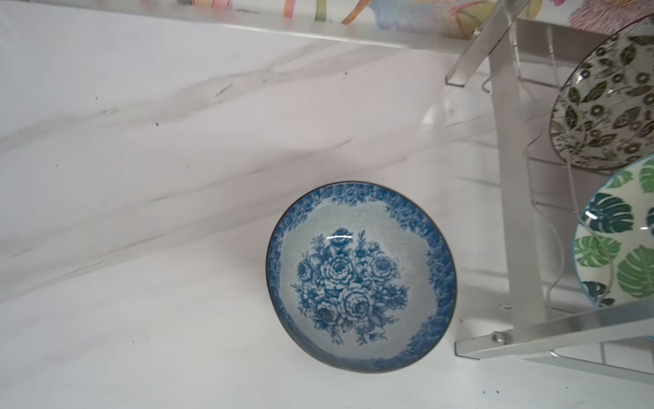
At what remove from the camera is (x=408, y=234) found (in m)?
0.258

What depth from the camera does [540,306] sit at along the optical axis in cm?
25.2

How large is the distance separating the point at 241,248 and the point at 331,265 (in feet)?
0.255

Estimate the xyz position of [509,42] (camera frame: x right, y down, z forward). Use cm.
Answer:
(15.3, -12.9, 35.0)

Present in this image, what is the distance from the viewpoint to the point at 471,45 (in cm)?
37.5

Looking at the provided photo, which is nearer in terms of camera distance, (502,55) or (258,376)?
(258,376)

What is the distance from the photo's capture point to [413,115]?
15.23 inches

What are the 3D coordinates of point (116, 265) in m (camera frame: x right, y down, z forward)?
(-0.171, 0.046, 0.260)

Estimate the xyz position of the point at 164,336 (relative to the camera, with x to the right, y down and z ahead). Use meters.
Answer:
(-0.124, 0.094, 0.247)

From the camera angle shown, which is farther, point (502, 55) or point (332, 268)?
point (502, 55)

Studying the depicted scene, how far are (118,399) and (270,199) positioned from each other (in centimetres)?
18.9

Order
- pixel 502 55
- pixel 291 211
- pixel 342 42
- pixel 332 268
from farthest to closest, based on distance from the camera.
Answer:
1. pixel 342 42
2. pixel 502 55
3. pixel 332 268
4. pixel 291 211

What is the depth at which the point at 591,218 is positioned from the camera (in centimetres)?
31.9

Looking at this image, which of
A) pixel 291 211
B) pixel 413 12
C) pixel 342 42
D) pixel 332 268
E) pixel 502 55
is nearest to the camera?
pixel 291 211

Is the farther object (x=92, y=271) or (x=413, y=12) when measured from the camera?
(x=413, y=12)

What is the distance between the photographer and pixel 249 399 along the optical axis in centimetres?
24.4

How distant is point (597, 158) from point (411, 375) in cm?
24.0

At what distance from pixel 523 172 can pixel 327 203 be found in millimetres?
152

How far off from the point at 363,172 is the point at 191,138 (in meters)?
0.164

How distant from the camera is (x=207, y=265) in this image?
0.909ft

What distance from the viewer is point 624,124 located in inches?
14.24

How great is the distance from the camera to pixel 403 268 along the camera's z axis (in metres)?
0.265

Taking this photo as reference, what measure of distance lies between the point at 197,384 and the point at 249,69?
0.284 metres
